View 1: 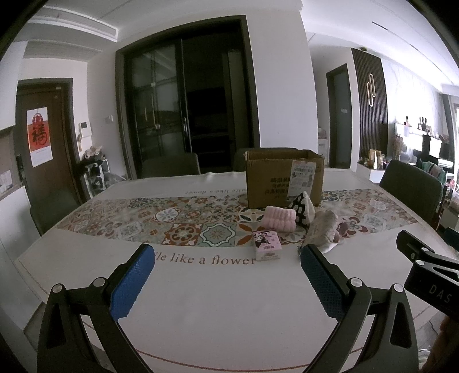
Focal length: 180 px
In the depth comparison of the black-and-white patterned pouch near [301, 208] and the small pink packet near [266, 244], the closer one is the small pink packet.
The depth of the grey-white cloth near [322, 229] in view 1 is 0.320 m.
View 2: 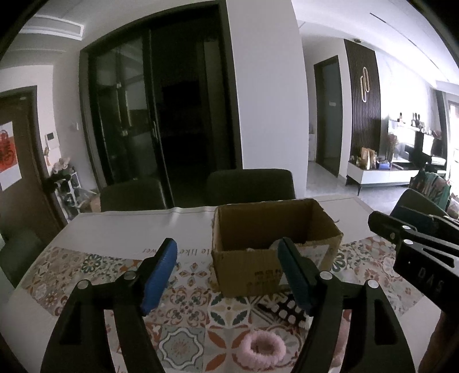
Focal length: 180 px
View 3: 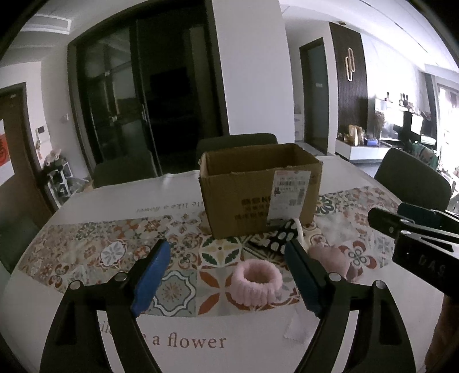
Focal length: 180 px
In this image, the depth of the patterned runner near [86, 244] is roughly 0.390 m.
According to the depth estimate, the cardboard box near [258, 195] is 0.322 m from the camera.
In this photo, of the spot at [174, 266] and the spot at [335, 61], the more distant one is the spot at [335, 61].
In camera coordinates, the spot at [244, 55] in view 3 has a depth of 1.107 m.
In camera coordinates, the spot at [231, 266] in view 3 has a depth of 0.315 m.
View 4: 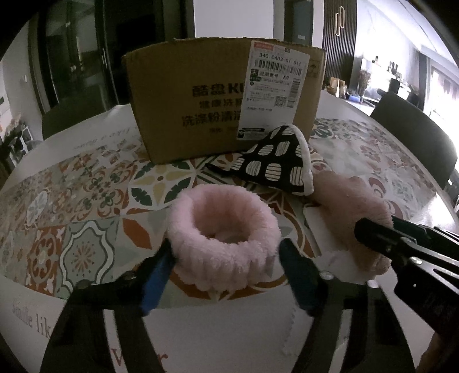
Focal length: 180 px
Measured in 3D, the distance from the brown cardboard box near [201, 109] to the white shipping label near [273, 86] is 0.086 m.
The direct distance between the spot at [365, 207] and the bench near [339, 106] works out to 0.490 m.
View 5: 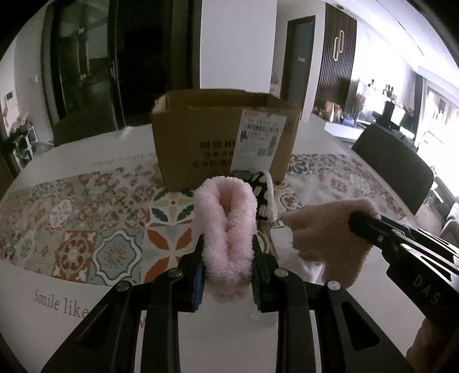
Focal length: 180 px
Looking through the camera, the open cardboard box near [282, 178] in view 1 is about 0.487 m away.
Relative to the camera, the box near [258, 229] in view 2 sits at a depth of 0.422 m.
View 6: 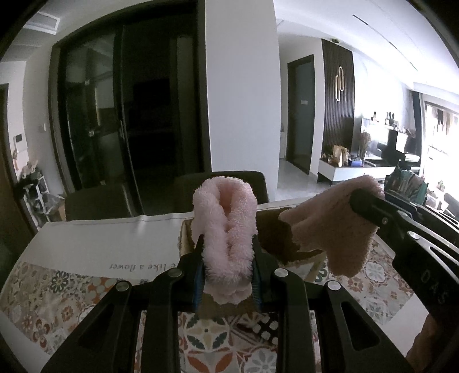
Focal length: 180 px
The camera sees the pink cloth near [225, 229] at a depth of 0.108 m.
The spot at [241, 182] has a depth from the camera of 0.132 m.
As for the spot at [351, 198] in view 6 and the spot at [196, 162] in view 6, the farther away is the spot at [196, 162] in view 6.
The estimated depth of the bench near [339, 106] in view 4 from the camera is 0.427 m.
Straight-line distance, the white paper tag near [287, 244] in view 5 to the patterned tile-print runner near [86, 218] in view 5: 0.358 m.
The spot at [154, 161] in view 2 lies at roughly 1.595 m from the camera.
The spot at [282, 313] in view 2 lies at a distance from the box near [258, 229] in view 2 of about 0.211 m.
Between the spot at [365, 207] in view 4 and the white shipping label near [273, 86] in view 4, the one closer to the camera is the spot at [365, 207] in view 4.
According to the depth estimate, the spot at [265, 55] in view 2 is 1.062 m from the camera.
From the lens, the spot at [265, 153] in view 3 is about 0.428 m away.
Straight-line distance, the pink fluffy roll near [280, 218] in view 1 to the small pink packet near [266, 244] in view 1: 0.073 m.
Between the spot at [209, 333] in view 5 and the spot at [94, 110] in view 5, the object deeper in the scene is the spot at [94, 110] in view 5.
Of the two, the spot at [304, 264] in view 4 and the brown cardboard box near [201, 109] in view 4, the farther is the brown cardboard box near [201, 109] in view 4.
